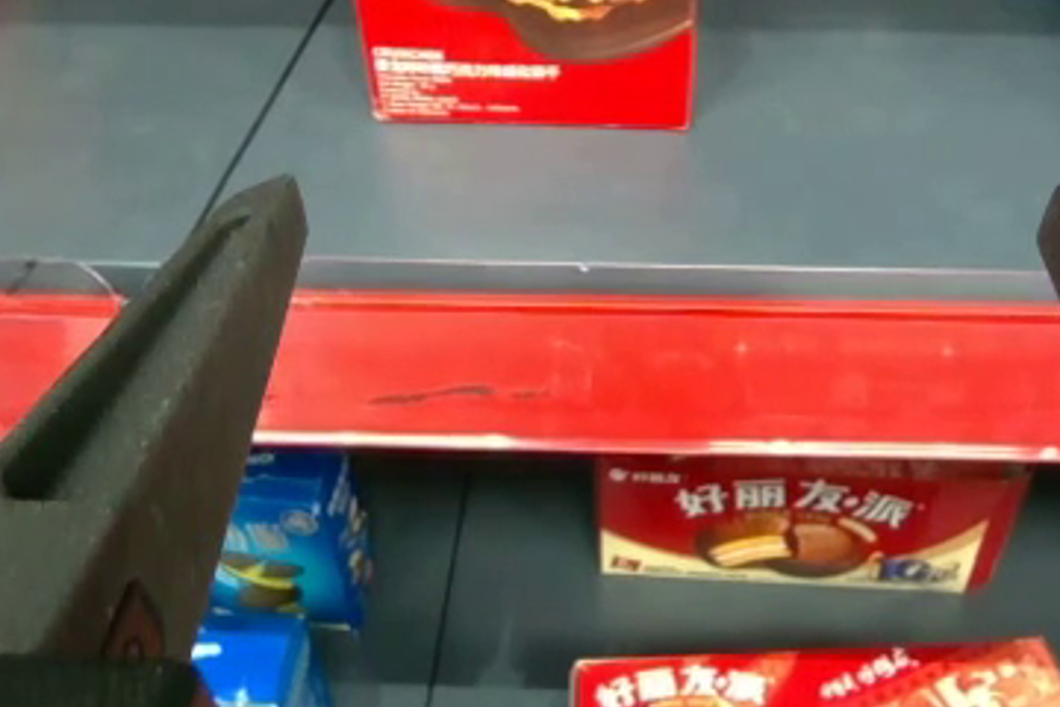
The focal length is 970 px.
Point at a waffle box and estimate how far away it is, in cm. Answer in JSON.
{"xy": [873, 522], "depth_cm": 62.3}
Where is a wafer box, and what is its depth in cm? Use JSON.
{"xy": [973, 696], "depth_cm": 50.1}
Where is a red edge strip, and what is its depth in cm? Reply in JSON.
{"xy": [513, 372], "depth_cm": 26.8}
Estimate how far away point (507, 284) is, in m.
0.265
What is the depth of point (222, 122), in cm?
32.1
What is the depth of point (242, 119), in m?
0.321
